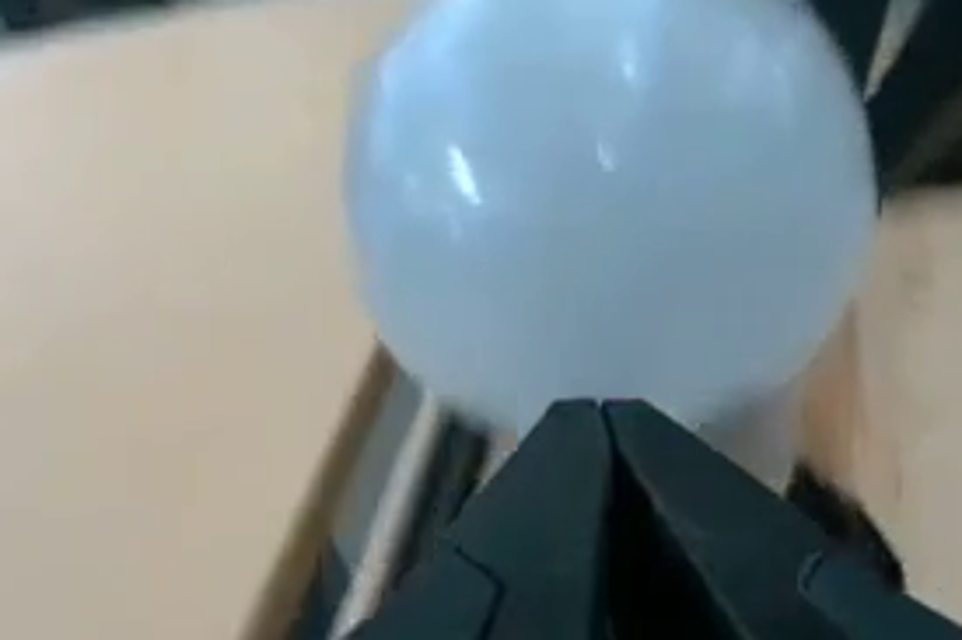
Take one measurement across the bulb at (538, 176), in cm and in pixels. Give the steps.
Physical span ≈ 6.5 cm
Edges: (348, 176), (872, 176)
Span in pixels = 872 − 348 = 524 px
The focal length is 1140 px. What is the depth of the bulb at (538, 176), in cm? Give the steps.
Depth = focal length × physical span / span in pixels = 1140 × 6.5 / 524 = 14.1 cm
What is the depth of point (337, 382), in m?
0.558
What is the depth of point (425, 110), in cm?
13.8
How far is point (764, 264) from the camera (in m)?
0.132
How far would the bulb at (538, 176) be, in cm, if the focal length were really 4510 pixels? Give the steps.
Depth = focal length × physical span / span in pixels = 4510 × 6.5 / 524 = 55.9 cm
